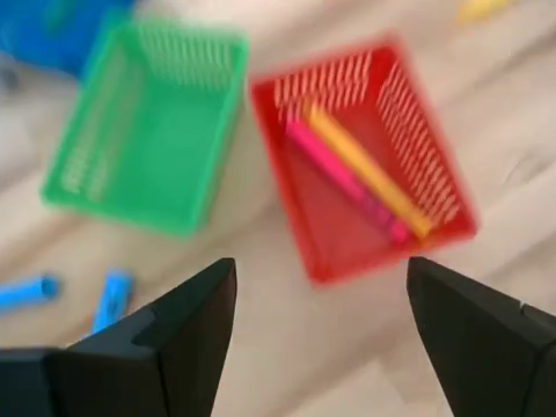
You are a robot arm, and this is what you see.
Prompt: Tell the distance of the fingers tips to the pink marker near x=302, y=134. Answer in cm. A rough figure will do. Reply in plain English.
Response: Close to 20 cm.

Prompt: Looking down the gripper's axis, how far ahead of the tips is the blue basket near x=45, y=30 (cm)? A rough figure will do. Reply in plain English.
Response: 29 cm or so.

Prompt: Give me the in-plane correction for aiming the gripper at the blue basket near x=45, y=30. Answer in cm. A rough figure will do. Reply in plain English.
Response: Translate 24 cm left and 10 cm up.

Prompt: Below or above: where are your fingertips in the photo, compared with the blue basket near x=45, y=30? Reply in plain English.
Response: In the photo, the fingertips are below the blue basket near x=45, y=30.

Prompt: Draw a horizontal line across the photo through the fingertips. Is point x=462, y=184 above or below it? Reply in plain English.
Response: In the photo, point x=462, y=184 is above the fingertips.

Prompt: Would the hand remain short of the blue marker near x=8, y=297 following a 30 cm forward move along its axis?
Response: no

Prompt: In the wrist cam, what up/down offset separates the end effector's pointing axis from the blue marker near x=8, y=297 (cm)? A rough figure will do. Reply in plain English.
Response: It's 10 cm down.

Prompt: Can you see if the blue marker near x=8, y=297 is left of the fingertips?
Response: yes

